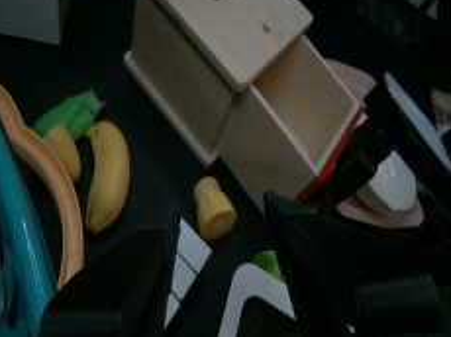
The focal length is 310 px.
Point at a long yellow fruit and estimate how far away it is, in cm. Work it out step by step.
Position in the image: (106, 198)
Edge pixels: (94, 177), (129, 177)
Apparent size = 129 - 94 = 35 px
Real size ≈ 3.1 cm
Distance = focal length · real size / apparent size = 310 · 3.1 / 35 = 27.5 cm
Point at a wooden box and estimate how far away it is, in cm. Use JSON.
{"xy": [220, 46], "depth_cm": 27.1}
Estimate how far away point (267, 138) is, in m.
0.29
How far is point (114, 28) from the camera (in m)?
0.39
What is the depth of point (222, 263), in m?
0.30
